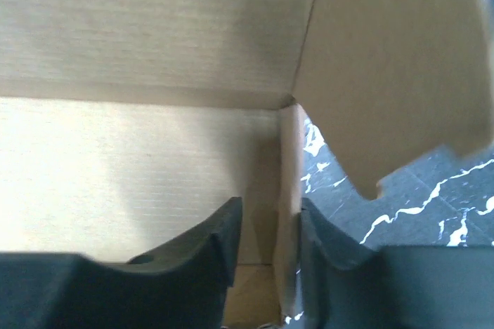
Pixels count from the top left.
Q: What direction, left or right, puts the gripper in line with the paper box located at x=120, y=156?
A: left
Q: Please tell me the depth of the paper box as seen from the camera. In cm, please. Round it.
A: 16
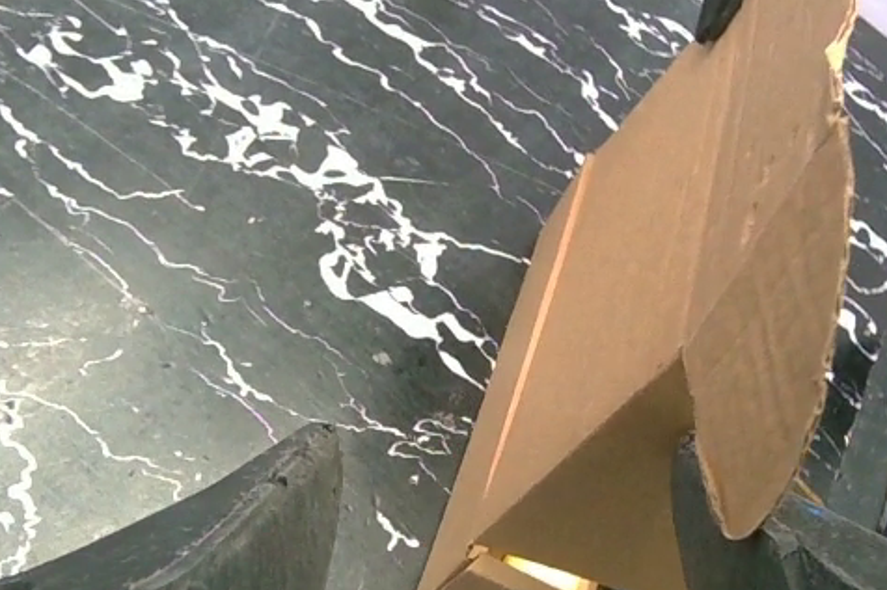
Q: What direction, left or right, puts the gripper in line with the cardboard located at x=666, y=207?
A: right
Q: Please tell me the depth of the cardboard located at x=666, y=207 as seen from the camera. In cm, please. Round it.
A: 19
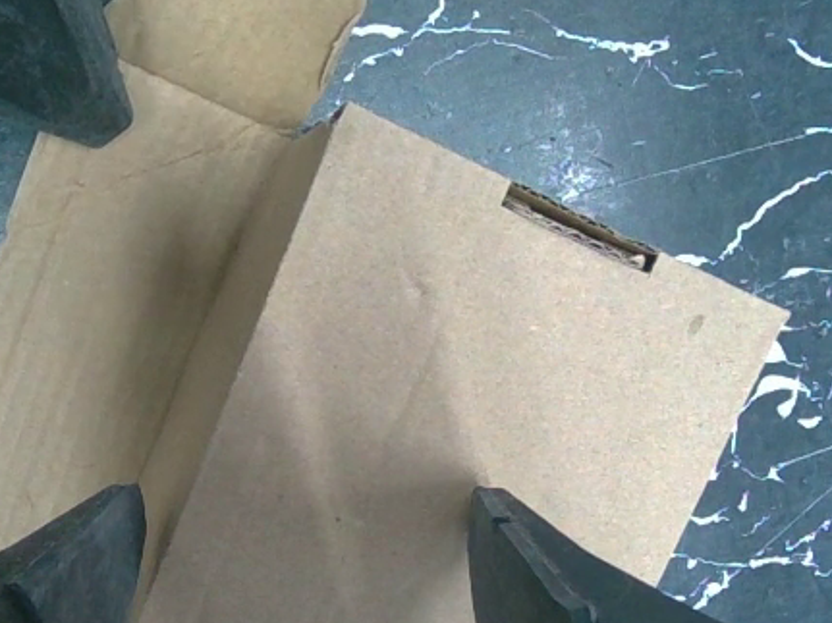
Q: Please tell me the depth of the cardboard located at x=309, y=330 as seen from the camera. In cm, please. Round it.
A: 14
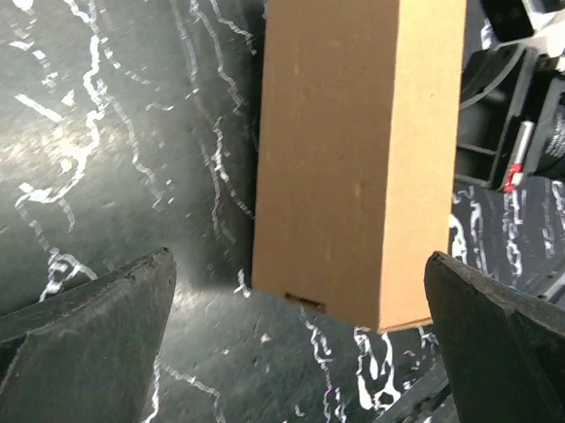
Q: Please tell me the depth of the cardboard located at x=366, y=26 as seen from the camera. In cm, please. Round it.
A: 18
